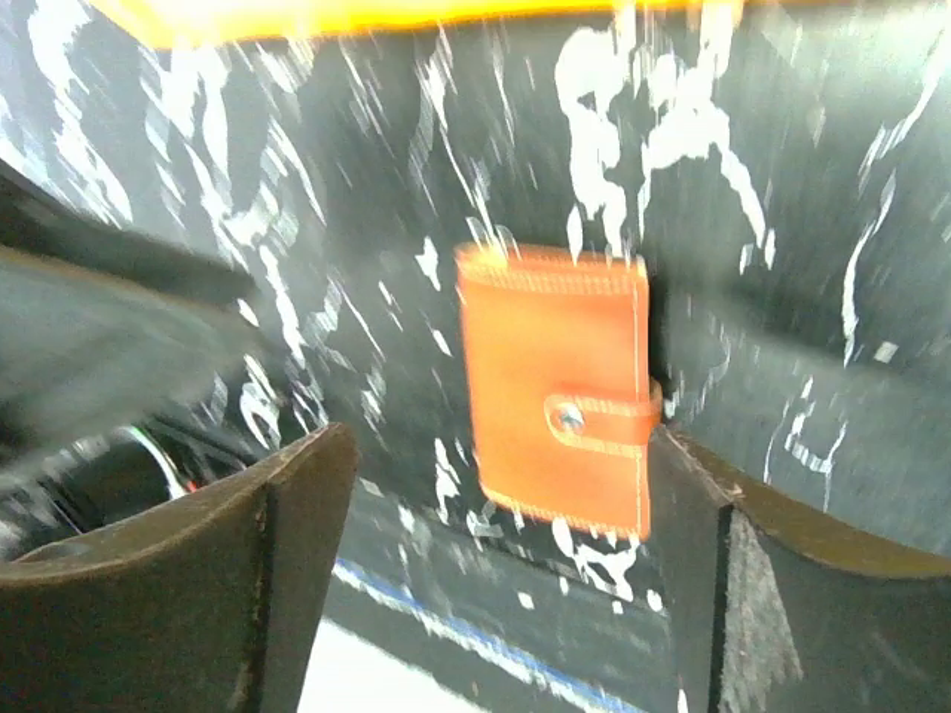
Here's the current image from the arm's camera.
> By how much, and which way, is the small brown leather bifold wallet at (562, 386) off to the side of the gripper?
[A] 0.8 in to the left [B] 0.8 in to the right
[B]
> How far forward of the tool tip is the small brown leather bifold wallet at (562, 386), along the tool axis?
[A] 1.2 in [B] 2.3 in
[B]
